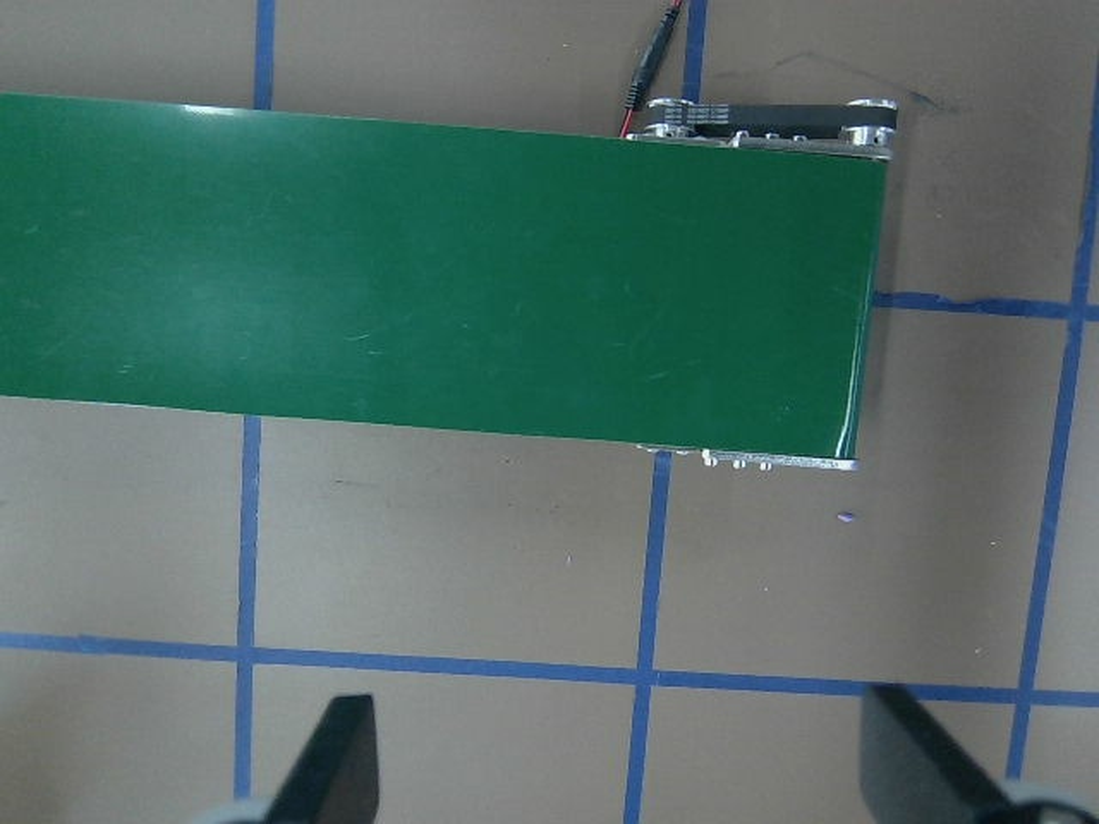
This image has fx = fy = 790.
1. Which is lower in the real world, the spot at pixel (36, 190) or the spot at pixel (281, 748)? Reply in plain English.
Of the spot at pixel (36, 190) and the spot at pixel (281, 748), the spot at pixel (281, 748) is lower.
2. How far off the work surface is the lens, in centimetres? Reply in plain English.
The camera is 46.8 centimeters above the work surface.
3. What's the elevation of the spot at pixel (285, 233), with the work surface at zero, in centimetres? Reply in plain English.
The spot at pixel (285, 233) is 6.9 centimeters above the work surface.
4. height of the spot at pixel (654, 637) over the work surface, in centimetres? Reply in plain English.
Measured up from the work surface, the spot at pixel (654, 637) is at 0.0 centimeters.
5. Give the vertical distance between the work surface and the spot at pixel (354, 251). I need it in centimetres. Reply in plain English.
Measured up from the work surface, the spot at pixel (354, 251) is at 6.9 centimeters.
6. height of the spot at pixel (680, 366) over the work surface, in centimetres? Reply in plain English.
Relative to the work surface, the height of the spot at pixel (680, 366) is 7.0 centimeters.
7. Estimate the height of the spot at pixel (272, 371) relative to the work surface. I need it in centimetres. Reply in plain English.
Measured up from the work surface, the spot at pixel (272, 371) is at 7.1 centimeters.
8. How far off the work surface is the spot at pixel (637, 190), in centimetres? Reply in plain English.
Relative to the work surface, the height of the spot at pixel (637, 190) is 6.9 centimeters.
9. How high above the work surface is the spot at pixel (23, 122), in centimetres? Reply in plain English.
The spot at pixel (23, 122) is 7.0 centimeters above the work surface.
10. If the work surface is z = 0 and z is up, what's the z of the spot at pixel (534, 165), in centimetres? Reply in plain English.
The spot at pixel (534, 165) is 6.8 centimeters above the work surface.
